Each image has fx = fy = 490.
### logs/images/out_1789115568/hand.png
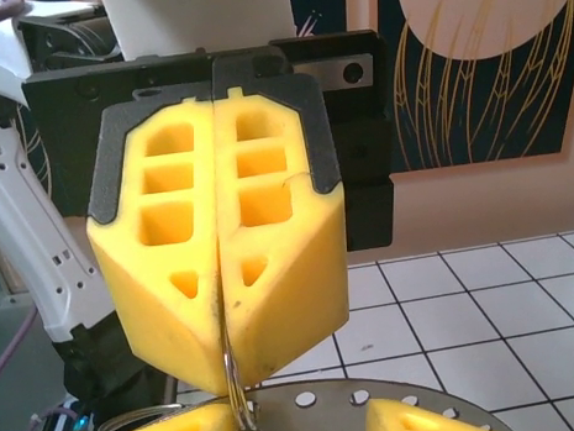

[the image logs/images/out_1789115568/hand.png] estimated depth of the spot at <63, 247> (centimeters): 43.8
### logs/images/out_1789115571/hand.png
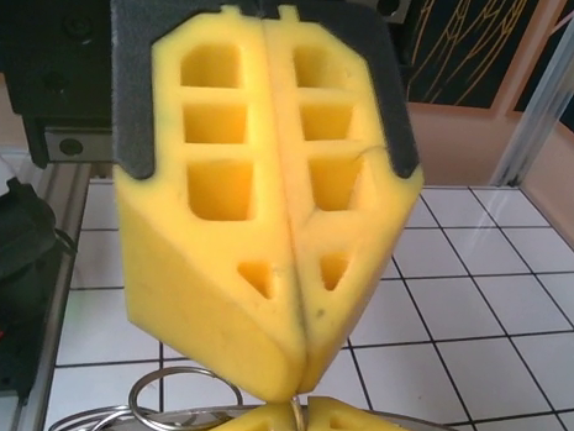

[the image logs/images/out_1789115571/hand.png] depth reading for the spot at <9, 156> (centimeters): 69.6
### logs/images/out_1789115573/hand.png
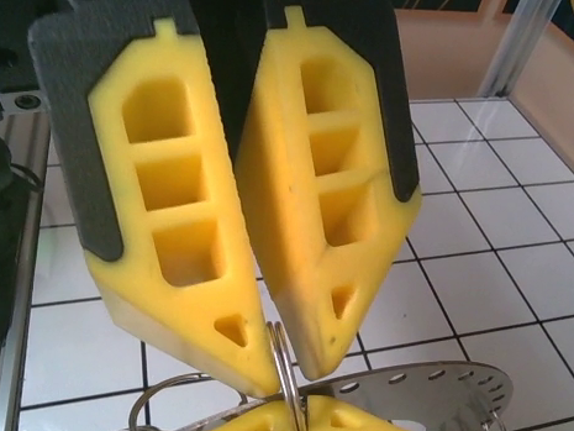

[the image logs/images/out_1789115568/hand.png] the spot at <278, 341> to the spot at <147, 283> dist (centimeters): 2.6
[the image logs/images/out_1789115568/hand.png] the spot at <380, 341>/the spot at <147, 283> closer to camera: spot at <147, 283>
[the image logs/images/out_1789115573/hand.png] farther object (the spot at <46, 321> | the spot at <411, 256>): spot at <411, 256>
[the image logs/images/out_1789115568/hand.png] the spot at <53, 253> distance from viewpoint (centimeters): 43.1
